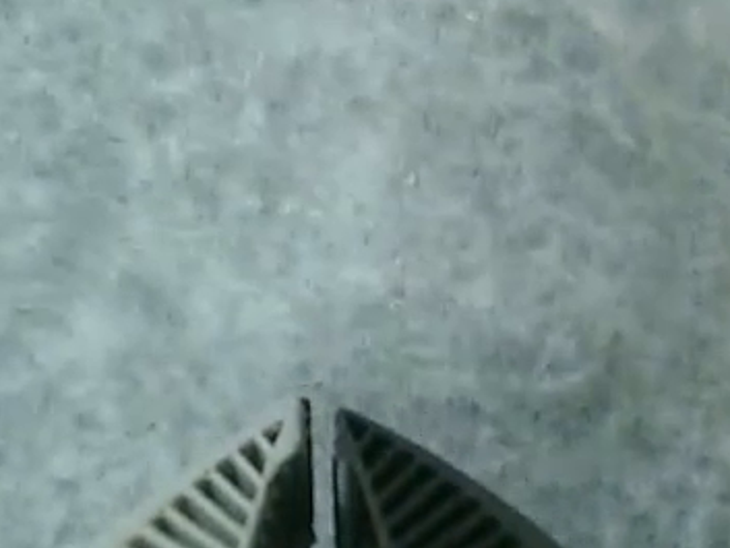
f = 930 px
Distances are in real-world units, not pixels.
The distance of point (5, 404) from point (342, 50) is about 9 cm.
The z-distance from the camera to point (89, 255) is 17 cm.
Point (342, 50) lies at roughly 18 cm from the camera.
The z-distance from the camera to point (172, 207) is 17 cm.
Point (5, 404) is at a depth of 16 cm.
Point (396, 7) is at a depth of 18 cm.
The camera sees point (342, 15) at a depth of 18 cm.
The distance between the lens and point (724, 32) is 18 cm.
